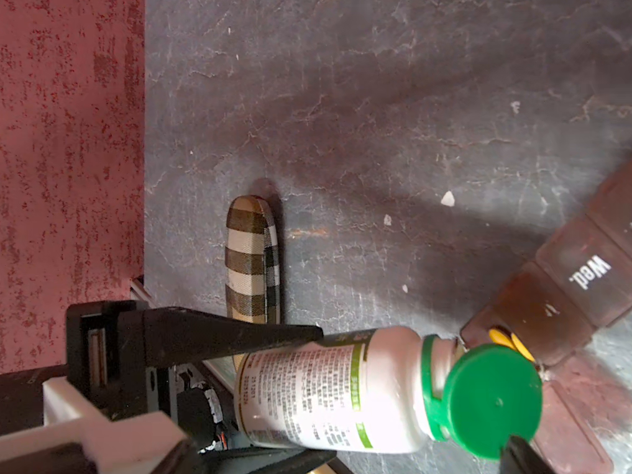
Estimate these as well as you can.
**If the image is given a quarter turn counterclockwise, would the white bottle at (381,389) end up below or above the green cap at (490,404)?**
below

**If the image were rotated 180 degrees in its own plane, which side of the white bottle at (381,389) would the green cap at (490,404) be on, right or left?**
left

